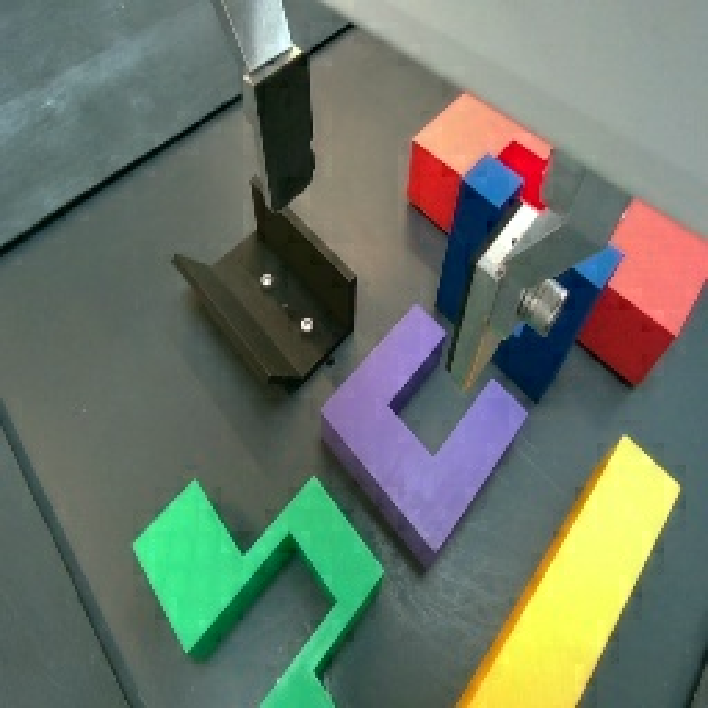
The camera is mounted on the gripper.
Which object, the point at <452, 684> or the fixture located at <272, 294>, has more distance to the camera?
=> fixture located at <272, 294>
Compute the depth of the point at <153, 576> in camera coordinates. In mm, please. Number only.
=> 242
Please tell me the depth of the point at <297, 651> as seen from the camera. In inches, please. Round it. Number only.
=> 10
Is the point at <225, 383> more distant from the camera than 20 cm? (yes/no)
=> yes
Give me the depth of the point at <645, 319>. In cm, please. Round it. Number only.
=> 30
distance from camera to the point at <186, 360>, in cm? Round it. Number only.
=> 34
